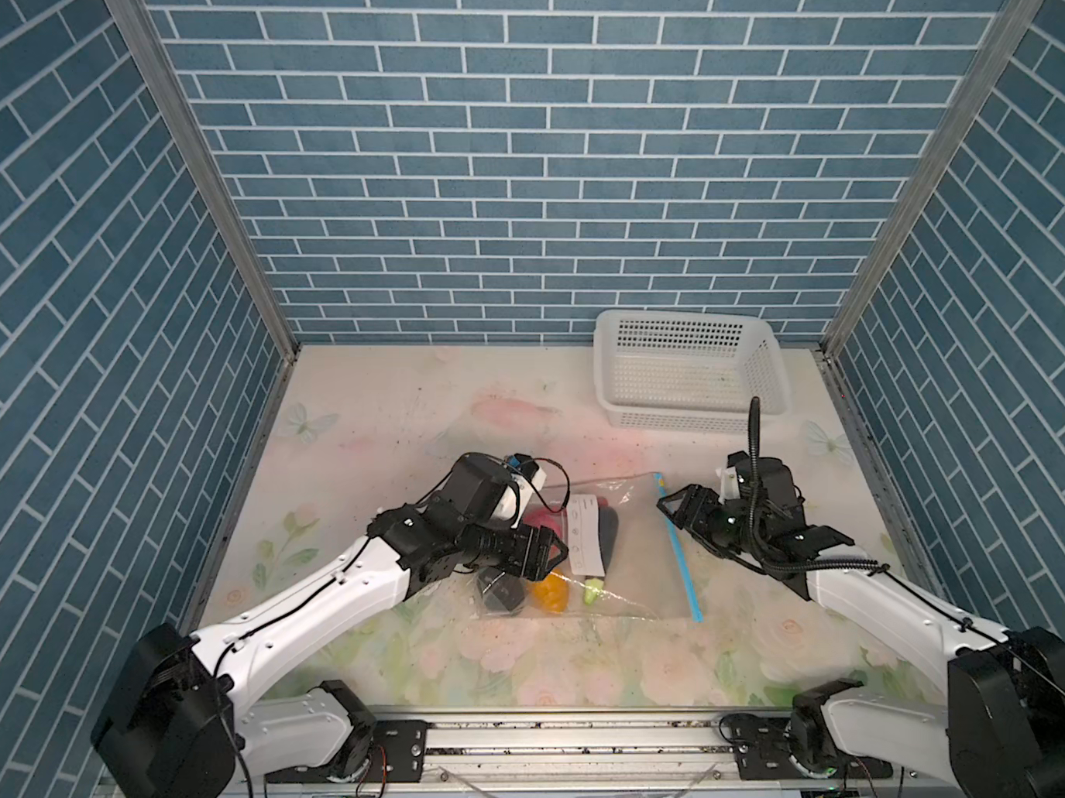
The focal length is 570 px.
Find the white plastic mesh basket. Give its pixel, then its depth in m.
(674, 371), 1.189 m
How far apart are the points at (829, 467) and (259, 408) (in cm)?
112.4
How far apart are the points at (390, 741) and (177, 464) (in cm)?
52.8
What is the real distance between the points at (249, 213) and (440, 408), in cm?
48.8
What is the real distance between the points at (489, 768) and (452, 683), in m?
0.120
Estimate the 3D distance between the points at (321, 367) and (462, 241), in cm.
41.5
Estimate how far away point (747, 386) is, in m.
1.152
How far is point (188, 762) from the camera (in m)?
0.393
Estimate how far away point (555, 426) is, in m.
1.109
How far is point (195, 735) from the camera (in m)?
0.388
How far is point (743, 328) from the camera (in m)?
1.149
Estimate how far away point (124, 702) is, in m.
0.422
